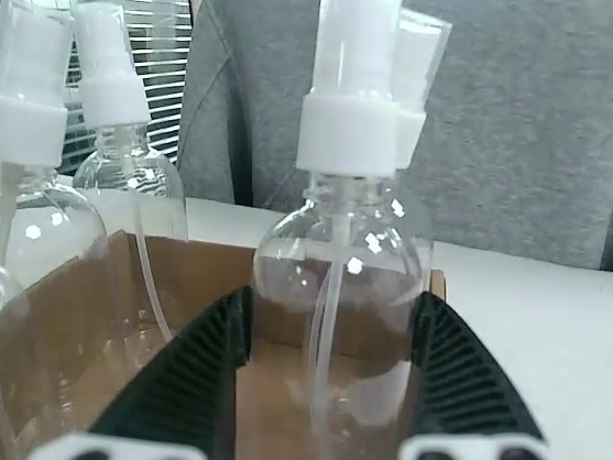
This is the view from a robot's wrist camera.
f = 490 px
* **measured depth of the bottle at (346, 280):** 0.116 m
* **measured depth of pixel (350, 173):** 0.114 m
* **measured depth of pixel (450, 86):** 0.309 m
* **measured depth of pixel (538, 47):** 0.281 m
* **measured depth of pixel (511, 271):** 0.312 m
